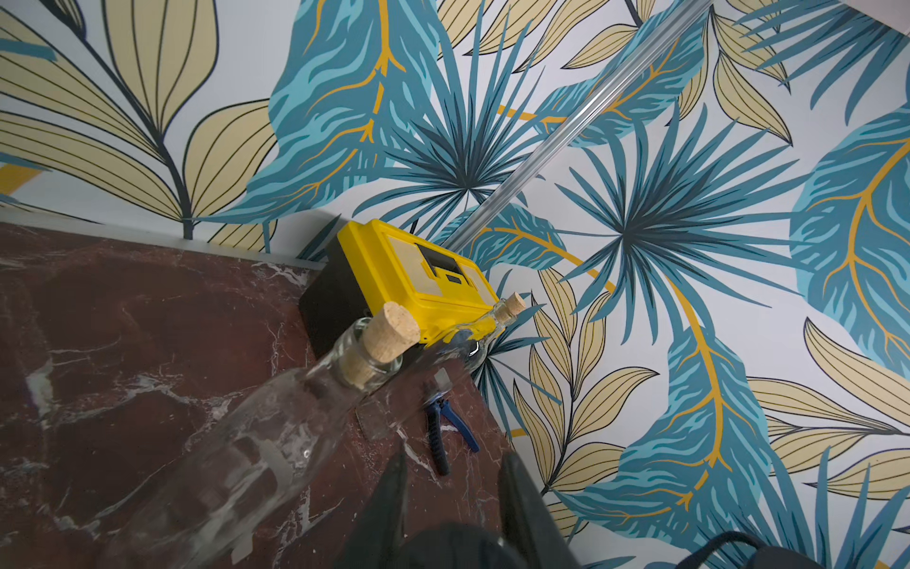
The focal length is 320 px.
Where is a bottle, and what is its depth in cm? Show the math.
Pixel: (254, 463)
Endpoints: (231, 412), (300, 492)
Size in the image = √((300 - 231)² + (492 - 412)²) = 106 px
True size ≈ 5.3 cm
Depth = focal length × true size / size in the image = 320 × 5.3 / 106 = 16.0 cm
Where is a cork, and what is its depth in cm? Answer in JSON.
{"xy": [390, 334], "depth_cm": 14.0}
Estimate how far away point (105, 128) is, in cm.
31.0
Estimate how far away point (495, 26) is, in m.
0.471
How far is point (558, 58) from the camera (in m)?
0.589
